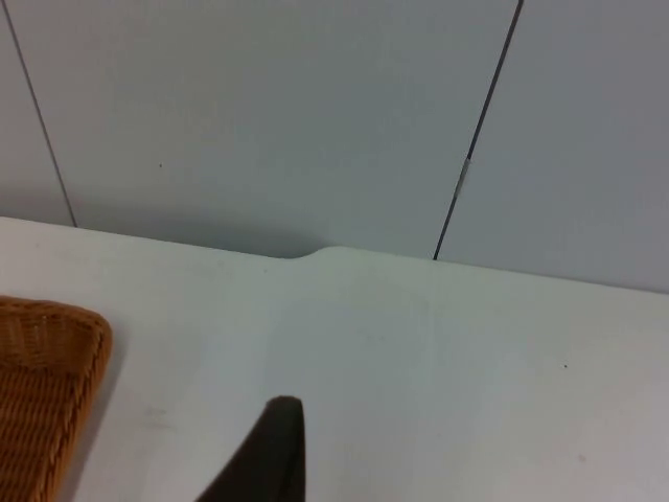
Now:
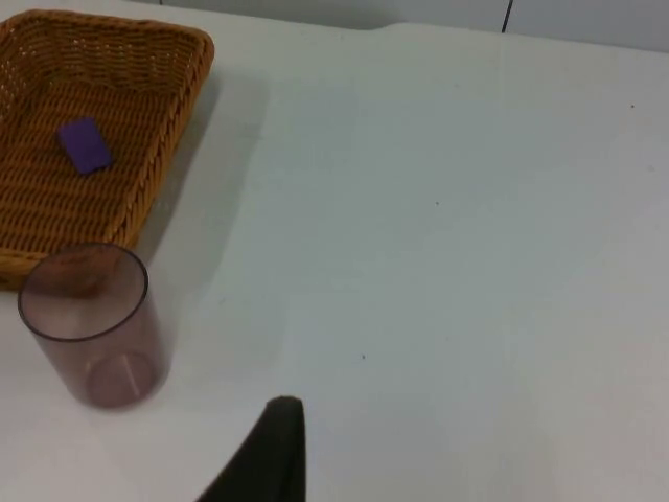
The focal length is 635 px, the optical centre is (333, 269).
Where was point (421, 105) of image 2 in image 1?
[344, 367]
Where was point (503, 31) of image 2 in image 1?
[435, 258]
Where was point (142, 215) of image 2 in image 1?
out of view
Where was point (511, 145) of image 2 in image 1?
[436, 428]
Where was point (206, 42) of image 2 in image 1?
[104, 332]
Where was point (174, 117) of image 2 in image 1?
[57, 453]
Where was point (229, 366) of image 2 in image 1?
out of view
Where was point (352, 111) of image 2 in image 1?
[270, 379]
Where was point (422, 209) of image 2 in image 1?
out of view
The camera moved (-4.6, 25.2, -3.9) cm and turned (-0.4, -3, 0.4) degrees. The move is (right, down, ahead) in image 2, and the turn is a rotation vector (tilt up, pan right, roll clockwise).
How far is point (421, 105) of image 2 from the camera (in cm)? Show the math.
Match in image 1: (344, 367)
Lens distortion: small
With the camera's turn undone = (344, 367) rotated by (0.4, 3, -0.4) degrees = (378, 362)
Shift in y = 362 - 105 = 257 px
Pixels from centre = 362 - 269 = 93 px
Depth = (focal length * move down - pixels from centre * move ahead) / shift = (635 * 25.2 - 93 * (-3.9)) / 257 = (16002 - (-362.7)) / 257 = 16364.7 / 257 = 63.7 cm
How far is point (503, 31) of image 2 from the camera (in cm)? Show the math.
Match in image 1: (435, 258)
Lens distortion: small
With the camera's turn undone = (435, 258) rotated by (0.4, 3, -0.4) degrees = (469, 253)
Shift in y = 253 - 31 = 222 px
Pixels from centre = 253 - 269 = -16 px
Depth = (focal length * move down - pixels from centre * move ahead) / shift = (635 * 25.2 - (-16) * (-3.9)) / 222 = (16002 - 62.4) / 222 = 15939.6 / 222 = 71.8 cm
